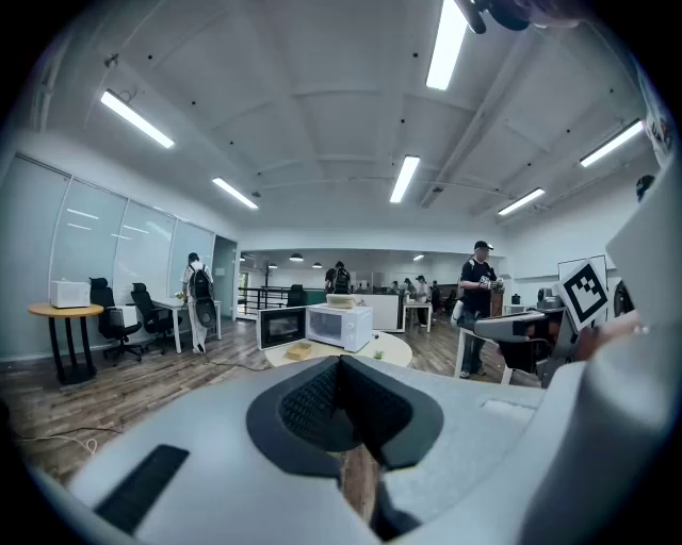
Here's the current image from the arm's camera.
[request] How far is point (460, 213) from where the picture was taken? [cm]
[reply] That's 382.3 centimetres.
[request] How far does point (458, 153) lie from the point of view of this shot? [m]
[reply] That's 2.045 metres.
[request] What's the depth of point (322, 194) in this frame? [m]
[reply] Roughly 4.260 metres.
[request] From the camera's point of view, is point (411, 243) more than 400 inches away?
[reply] No.
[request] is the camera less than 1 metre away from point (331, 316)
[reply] No.
